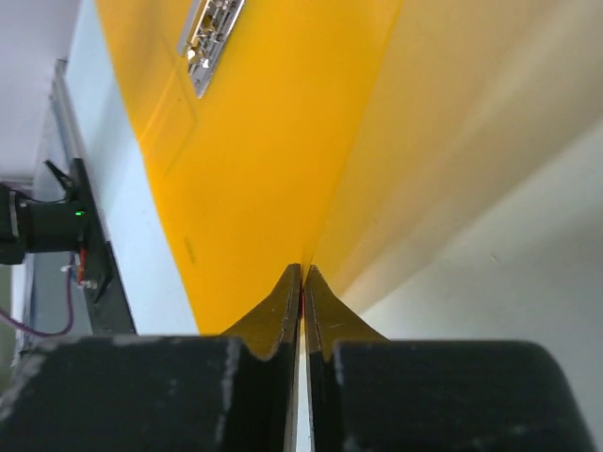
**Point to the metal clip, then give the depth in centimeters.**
x=212, y=38, 26.6 centimeters

